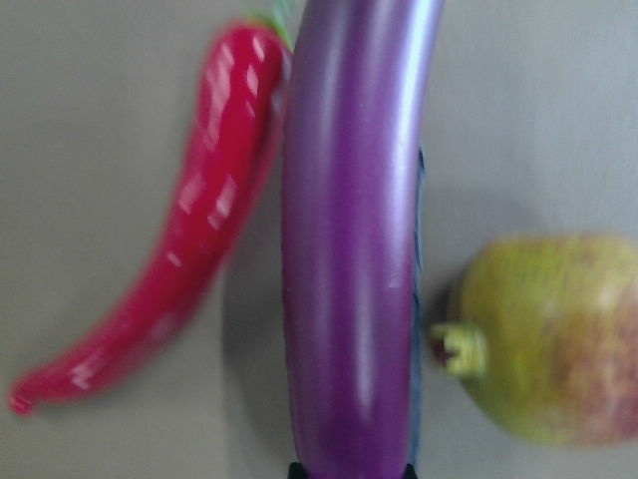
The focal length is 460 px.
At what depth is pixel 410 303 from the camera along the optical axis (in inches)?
4.75

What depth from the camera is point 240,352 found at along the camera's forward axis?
0.193m

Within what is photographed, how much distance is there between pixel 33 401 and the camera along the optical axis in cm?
17.9

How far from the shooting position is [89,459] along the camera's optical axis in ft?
0.614

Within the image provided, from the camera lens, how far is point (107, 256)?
0.614 ft

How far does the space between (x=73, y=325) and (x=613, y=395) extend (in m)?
0.191

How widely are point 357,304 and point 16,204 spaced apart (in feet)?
0.498

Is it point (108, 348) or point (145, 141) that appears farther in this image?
point (145, 141)

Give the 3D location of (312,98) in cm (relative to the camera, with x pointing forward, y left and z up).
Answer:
(10.7, 0.2, 3.3)

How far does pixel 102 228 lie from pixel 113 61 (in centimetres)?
6.8

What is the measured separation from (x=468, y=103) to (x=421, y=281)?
8.1cm

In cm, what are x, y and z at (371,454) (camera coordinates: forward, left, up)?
(12.0, -1.3, -5.5)

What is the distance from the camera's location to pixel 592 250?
0.139 metres

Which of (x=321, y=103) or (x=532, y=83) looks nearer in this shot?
(x=321, y=103)

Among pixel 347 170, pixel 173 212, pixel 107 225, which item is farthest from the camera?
pixel 107 225

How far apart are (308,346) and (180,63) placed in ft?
0.443

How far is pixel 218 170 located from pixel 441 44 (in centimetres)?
11.4

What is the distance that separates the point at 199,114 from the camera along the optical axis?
16.6 centimetres

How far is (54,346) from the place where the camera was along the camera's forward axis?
0.185 meters

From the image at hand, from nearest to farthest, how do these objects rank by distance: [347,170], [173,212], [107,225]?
[347,170] < [173,212] < [107,225]

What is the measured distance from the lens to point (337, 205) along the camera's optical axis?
108 mm

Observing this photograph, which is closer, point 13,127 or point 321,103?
point 321,103

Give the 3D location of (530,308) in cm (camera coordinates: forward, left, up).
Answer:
(13.9, -6.3, -2.0)
